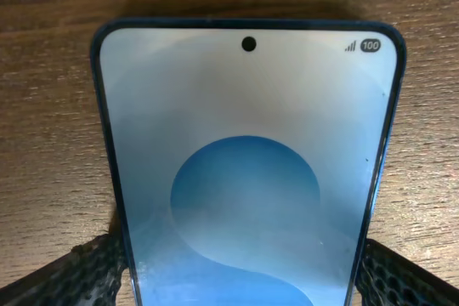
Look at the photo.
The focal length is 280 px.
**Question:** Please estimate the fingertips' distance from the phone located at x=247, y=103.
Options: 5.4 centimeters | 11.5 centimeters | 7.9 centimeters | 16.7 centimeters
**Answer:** 5.4 centimeters

